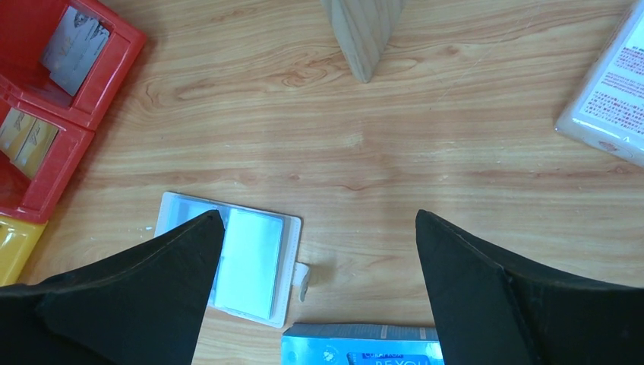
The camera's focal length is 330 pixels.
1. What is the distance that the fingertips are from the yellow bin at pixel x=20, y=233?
0.382 meters
